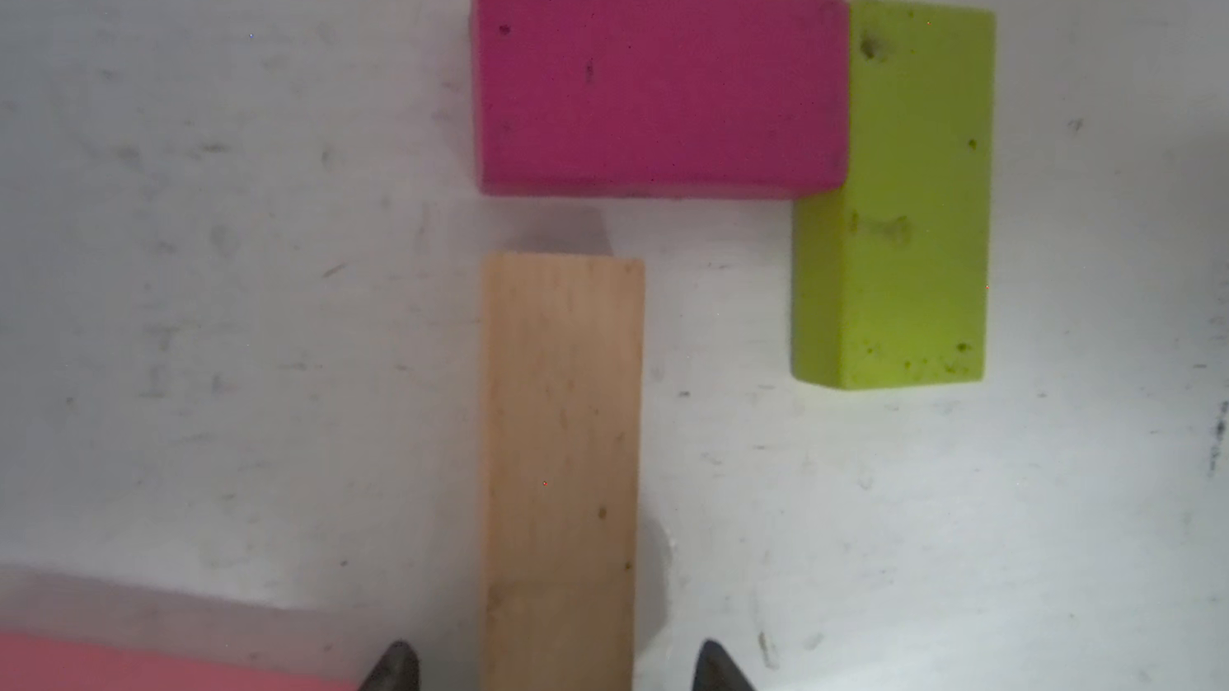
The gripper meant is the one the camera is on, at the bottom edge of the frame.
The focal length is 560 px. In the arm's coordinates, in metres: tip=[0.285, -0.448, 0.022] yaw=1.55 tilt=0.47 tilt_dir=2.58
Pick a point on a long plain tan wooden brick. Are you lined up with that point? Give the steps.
Long plain tan wooden brick: pixel (558, 469)
Spot straight below the gripper: (550, 668)
Gap right in the picture ~ -0.001 m
Gap up in the picture ~ 0.034 m
Picture right, in the arm's axes = (cos(yaw), sin(yaw)) = (cos(1.55), sin(1.55)) = (0.021, 1.000)
Picture up, in the arm's axes = (-sin(yaw), cos(yaw)) = (-1.000, 0.021)
Move = gap right * picture right + gap up * picture up = -0.001 * (0.021, 1.000) + 0.034 * (-1.000, 0.021) = (-0.034, 0.000) m
Target = tip + move = (0.285, -0.448) + (-0.034, 0.000) = (0.251, -0.448) m
Distance to move = sqrt((-0.034)**2 + 0.000**2) = 0.034 m
Lined up (within 0.02 m)? 0.034 >= 0.02, so no
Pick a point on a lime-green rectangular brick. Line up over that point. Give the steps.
Lime-green rectangular brick: pixel (894, 213)
Spot straight below the gripper: (550, 668)
Gap right in the picture ~ 0.059 m
Gap up in the picture ~ 0.072 m
Picture right, in the arm's axes = (cos(yaw), sin(yaw)) = (cos(1.55), sin(1.55)) = (0.021, 1.000)
Picture up, in the arm's axes = (-sin(yaw), cos(yaw)) = (-1.000, 0.021)
Move = gap right * picture right + gap up * picture up = 0.059 * (0.021, 1.000) + 0.072 * (-1.000, 0.021) = (-0.071, 0.061) m
Target = tip + move = (0.285, -0.448) + (-0.071, 0.061) = (0.214, -0.387) m
Distance to move = sqrt((-0.071)**2 + 0.061**2) = 0.094 m
Lined up to begin with (within 0.02 m)? 0.094 >= 0.02, so no
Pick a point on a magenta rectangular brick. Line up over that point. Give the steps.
Magenta rectangular brick: pixel (659, 78)
Spot straight below the gripper: (550, 668)
Gap right in the picture ~ 0.015 m
Gap up in the picture ~ 0.089 m
Picture right, in the arm's axes = (cos(yaw), sin(yaw)) = (cos(1.55), sin(1.55)) = (0.021, 1.000)
Picture up, in the arm's axes = (-sin(yaw), cos(yaw)) = (-1.000, 0.021)
Move = gap right * picture right + gap up * picture up = 0.015 * (0.021, 1.000) + 0.089 * (-1.000, 0.021) = (-0.089, 0.017) m
Target = tip + move = (0.285, -0.448) + (-0.089, 0.017) = (0.196, -0.431) m
Distance to move = sqrt((-0.089)**2 + 0.017**2) = 0.091 m
Lined up to begin with (within 0.02 m)? 0.091 >= 0.02, so no
